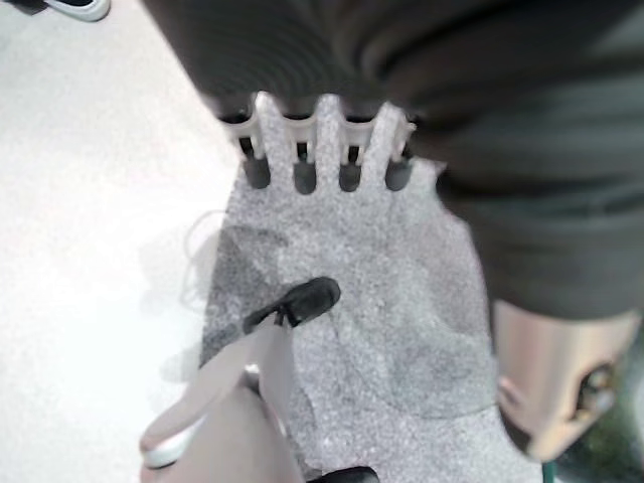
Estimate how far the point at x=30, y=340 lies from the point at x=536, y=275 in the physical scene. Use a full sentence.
Measured in 3D, the distance from the point at x=536, y=275 to the point at x=30, y=340 is 0.793 m.
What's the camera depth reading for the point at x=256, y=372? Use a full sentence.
Looking through the camera, the point at x=256, y=372 is about 0.293 m away.
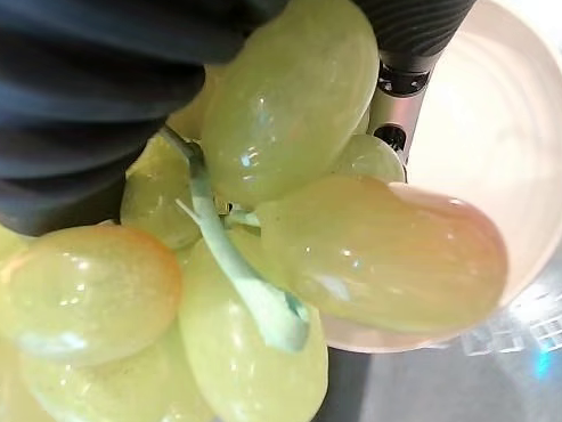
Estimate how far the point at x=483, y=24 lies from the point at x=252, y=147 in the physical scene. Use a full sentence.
Measured in 3D, the distance from the point at x=252, y=147 to the point at x=483, y=24 is 0.191 m.
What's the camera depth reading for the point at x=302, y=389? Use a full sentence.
Looking through the camera, the point at x=302, y=389 is about 0.083 m away.
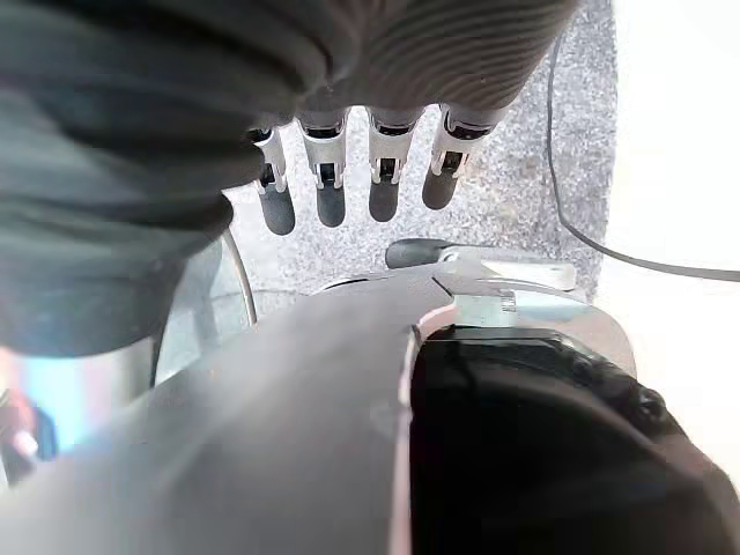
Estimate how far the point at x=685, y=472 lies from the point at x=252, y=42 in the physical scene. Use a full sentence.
Measured in 3D, the distance from the point at x=252, y=42 to the point at x=685, y=472 is 0.150 m.
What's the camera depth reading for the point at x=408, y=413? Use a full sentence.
Looking through the camera, the point at x=408, y=413 is about 0.068 m away.
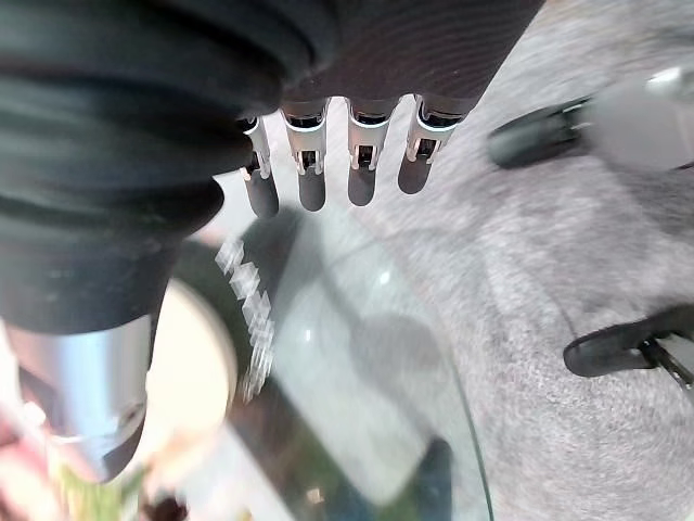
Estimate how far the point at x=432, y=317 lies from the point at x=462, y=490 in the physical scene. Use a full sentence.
Measured in 3D, the distance from the point at x=462, y=490 to the point at x=432, y=317 is 0.419 m.
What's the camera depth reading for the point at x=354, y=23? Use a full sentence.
Looking through the camera, the point at x=354, y=23 is about 0.060 m away.
